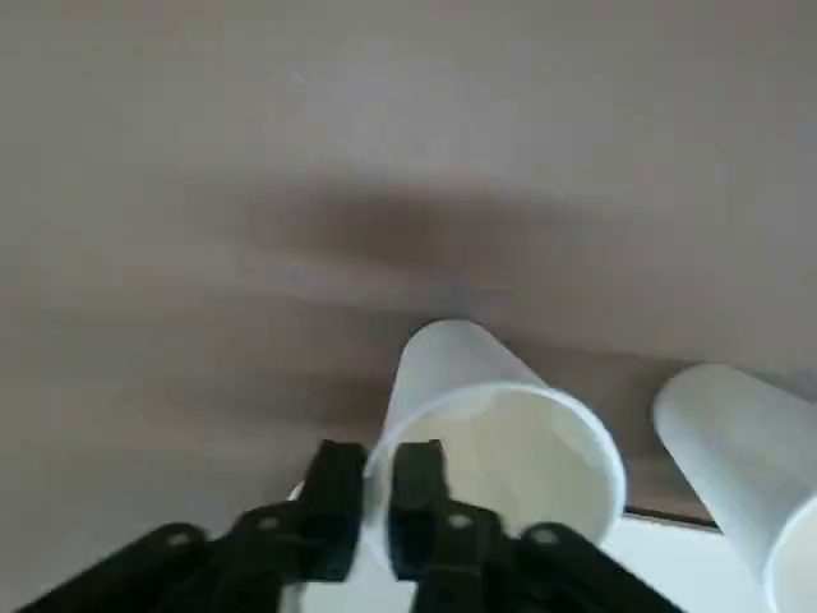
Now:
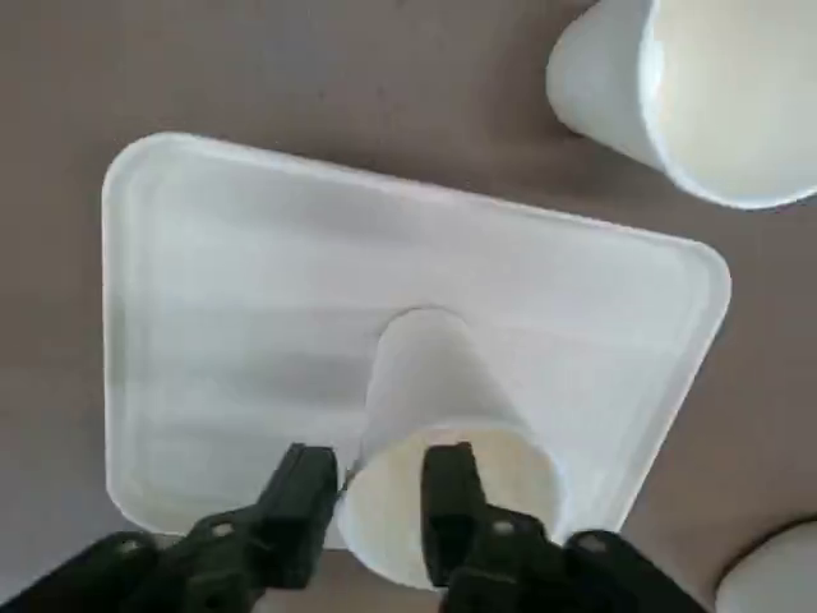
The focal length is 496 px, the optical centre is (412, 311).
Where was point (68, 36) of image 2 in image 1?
[271, 398]
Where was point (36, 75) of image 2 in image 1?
[243, 423]
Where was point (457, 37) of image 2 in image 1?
[577, 392]
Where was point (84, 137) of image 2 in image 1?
[272, 462]
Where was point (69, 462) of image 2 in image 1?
out of view
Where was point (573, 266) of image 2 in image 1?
[676, 560]
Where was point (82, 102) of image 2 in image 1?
[274, 440]
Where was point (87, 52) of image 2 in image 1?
[283, 408]
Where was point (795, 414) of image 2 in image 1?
out of view
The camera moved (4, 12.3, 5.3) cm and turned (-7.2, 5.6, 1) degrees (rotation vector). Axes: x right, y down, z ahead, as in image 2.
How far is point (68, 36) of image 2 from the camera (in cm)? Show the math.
In image 1: (271, 398)
Lens distortion: small
With the camera's turn undone = (271, 398) rotated by (7.2, -5.6, -1) degrees = (220, 339)
Shift in y = 339 - 36 = 303 px
Pixels from centre = 339 - 311 = 28 px
Depth = (focal length * move down - pixels from centre * move ahead) / shift = (496 * 12.3 - 28 * 5.3) / 303 = (6100.8 - 148.4) / 303 = 5952.4 / 303 = 19.6 cm
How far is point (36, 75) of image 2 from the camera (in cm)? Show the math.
In image 1: (243, 423)
Lens distortion: small
With the camera's turn undone = (243, 423) rotated by (7.2, -5.6, -1) degrees = (193, 365)
Shift in y = 365 - 75 = 290 px
Pixels from centre = 365 - 311 = 54 px
Depth = (focal length * move down - pixels from centre * move ahead) / shift = (496 * 12.3 - 54 * 5.3) / 290 = (6100.8 - 286.2) / 290 = 5814.6 / 290 = 20.1 cm
